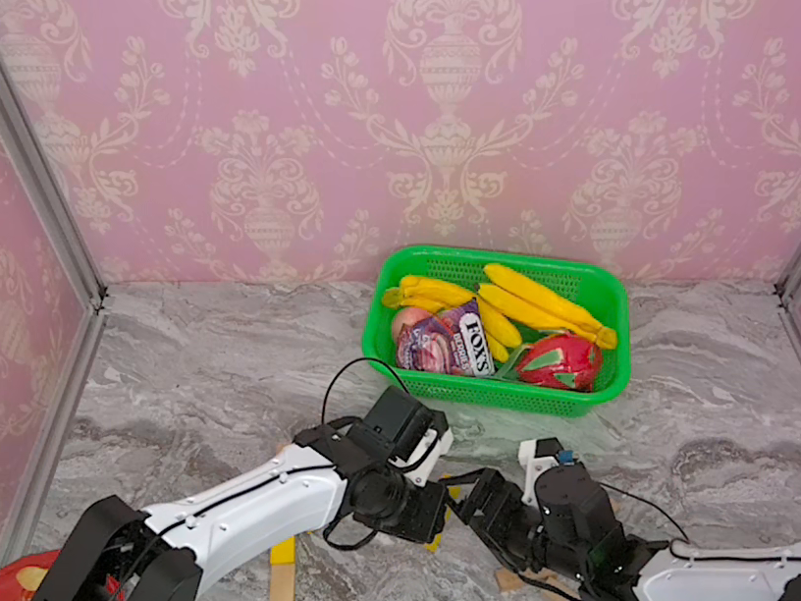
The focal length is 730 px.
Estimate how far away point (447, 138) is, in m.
1.04
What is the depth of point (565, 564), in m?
0.74
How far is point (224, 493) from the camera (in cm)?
54.8
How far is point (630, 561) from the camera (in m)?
0.70
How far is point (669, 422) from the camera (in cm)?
106.4
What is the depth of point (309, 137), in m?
1.04
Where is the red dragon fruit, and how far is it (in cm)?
(560, 360), 101.7 cm
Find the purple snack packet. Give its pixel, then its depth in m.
(453, 340), 1.062 m
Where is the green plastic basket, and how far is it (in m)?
(601, 288), 1.133 m
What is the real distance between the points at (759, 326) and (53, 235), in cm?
113.1
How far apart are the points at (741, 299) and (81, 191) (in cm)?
107.4
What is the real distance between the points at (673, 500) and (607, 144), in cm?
50.7
